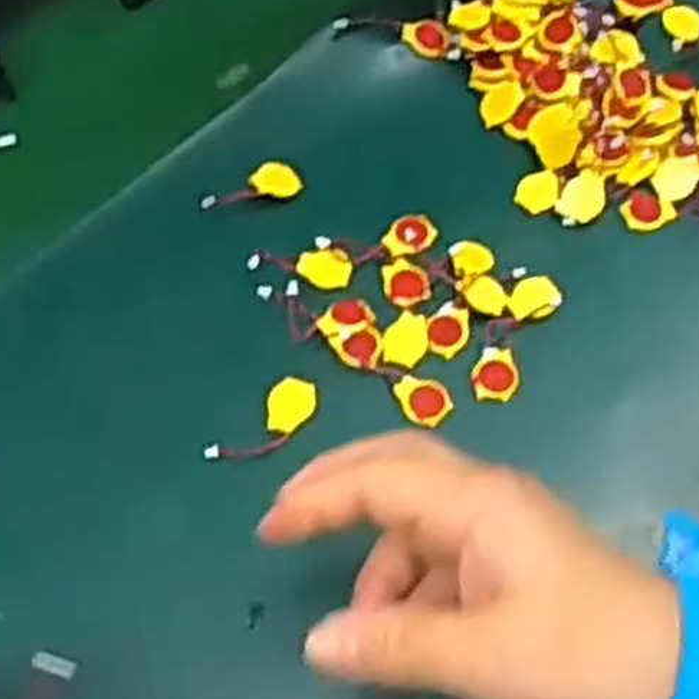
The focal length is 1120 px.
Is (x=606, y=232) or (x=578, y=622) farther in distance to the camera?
(x=606, y=232)

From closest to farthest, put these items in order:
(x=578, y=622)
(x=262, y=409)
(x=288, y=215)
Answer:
(x=578, y=622) → (x=262, y=409) → (x=288, y=215)

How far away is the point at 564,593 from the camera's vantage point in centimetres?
32.4

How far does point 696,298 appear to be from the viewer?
51.2cm

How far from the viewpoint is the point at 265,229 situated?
52.9cm

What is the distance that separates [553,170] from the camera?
54.1 cm

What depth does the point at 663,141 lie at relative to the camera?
0.543 meters

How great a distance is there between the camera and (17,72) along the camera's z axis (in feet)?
1.985

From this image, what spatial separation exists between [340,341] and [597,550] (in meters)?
0.191

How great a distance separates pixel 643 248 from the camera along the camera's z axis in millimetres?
526

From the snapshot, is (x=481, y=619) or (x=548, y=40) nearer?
(x=481, y=619)

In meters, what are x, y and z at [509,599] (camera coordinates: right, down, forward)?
(0.047, 0.073, 0.325)

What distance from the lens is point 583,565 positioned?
32.9 cm

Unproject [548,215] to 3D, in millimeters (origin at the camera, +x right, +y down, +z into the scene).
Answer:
(95, -64, 534)

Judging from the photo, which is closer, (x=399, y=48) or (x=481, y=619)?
(x=481, y=619)

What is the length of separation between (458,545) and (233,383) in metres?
0.180

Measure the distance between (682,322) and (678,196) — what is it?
66 mm

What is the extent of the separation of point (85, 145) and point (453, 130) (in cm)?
19.1

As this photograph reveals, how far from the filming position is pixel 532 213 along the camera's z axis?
53.6cm

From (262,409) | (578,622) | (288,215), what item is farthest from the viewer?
(288,215)

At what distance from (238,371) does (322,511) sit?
0.144m

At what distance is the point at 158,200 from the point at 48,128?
10.3 centimetres

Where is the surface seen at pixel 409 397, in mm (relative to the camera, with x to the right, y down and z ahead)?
(26, 21, 489)
